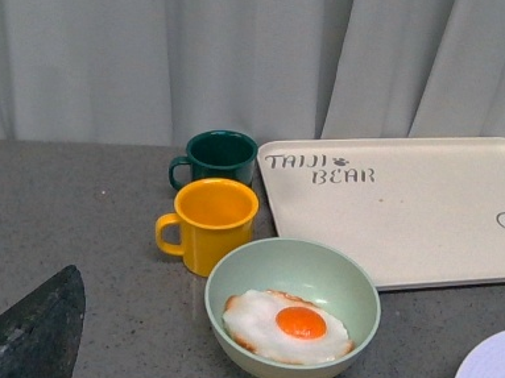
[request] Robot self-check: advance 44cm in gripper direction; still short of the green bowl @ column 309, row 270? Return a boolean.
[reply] False
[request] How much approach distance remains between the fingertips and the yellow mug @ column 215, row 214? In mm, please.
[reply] About 353mm
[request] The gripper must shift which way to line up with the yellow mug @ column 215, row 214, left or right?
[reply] Left
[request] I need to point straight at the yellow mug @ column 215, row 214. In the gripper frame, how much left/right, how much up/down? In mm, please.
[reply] 44mm left, then 210mm down
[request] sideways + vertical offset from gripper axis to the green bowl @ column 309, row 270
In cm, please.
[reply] 4.1cm right, then 22.3cm down
